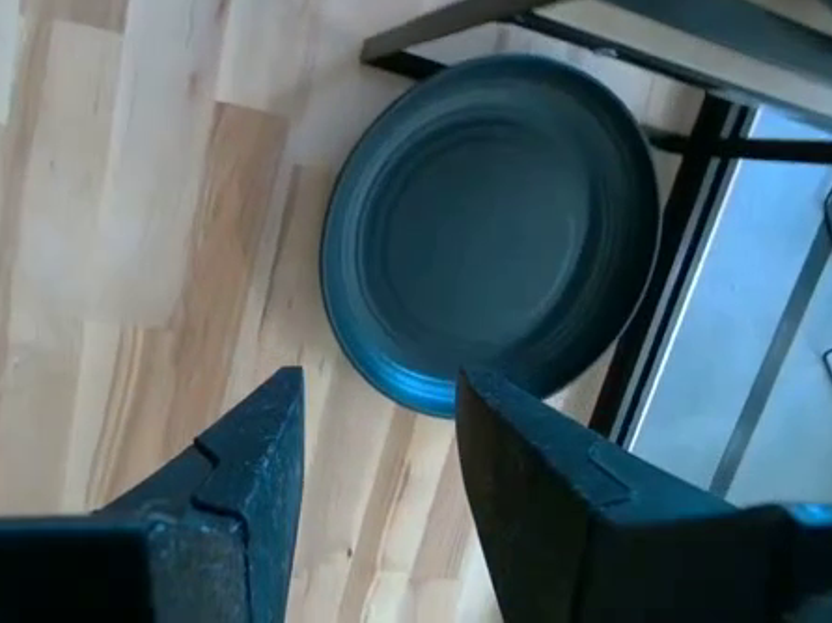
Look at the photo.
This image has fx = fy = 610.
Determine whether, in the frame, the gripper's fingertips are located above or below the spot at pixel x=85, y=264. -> below
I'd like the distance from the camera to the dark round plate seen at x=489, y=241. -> 13.5 in
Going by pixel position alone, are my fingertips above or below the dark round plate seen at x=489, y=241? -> below
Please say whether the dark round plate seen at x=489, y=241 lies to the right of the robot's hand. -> yes
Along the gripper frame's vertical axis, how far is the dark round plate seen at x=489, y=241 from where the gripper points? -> 1.6 in down
